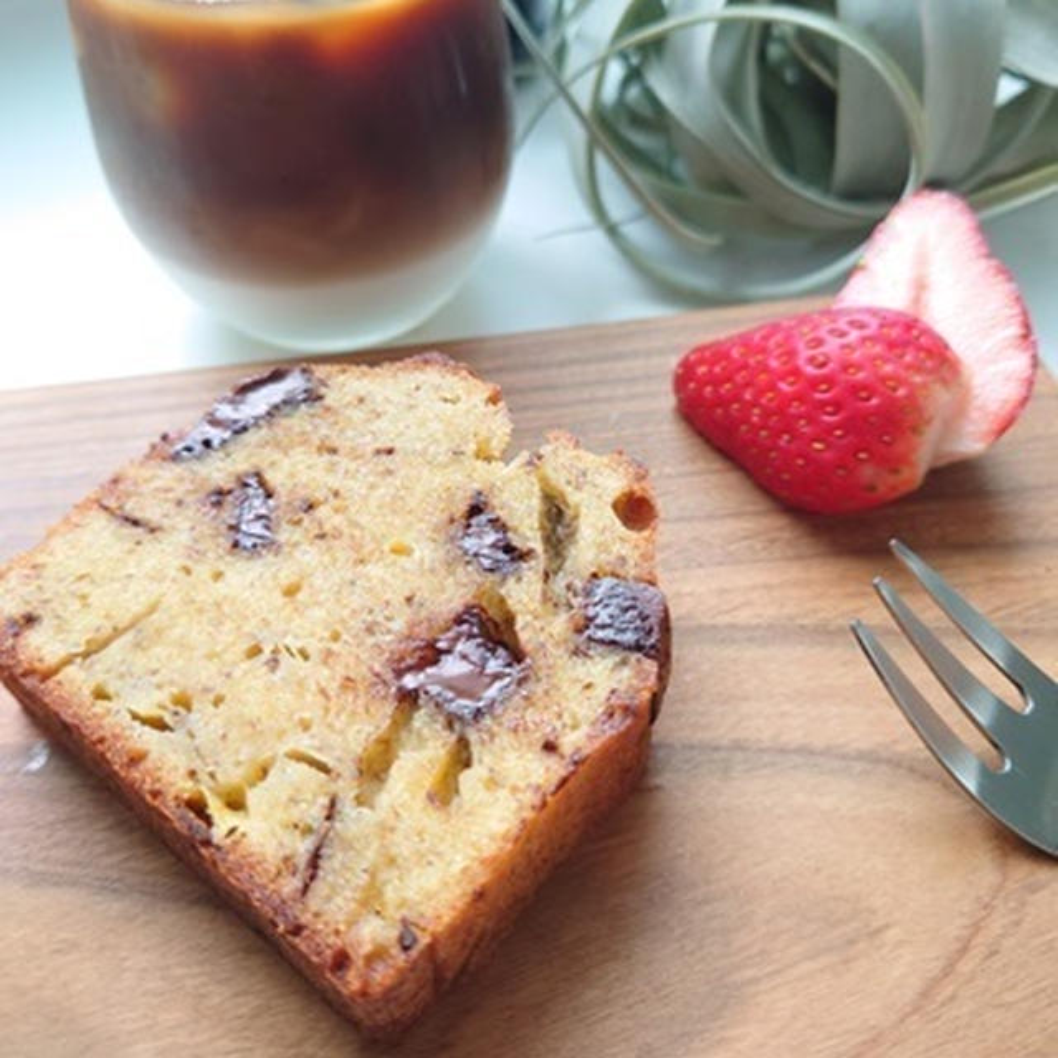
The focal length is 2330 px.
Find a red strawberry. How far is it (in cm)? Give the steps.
Location: (827, 404)
Endpoints: (678, 400), (962, 407)
Apparent size = √((962 − 678)² + (407 − 400)²) = 284 px
Real size ≈ 3.7 cm
Distance = focal length × real size ÷ apparent size = 2330 × 3.7 ÷ 284 = 30.4 cm
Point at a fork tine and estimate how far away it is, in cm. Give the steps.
Location: (924, 716)
Endpoints: (853, 622), (981, 789)
Apparent size = √((981 − 853)² + (789 − 622)²) = 210 px
Real size ≈ 2.4 cm
Distance = focal length × real size ÷ apparent size = 2330 × 2.4 ÷ 210 = 26.6 cm
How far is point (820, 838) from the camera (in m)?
0.266
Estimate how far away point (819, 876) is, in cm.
26.3
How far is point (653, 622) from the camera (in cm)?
27.1
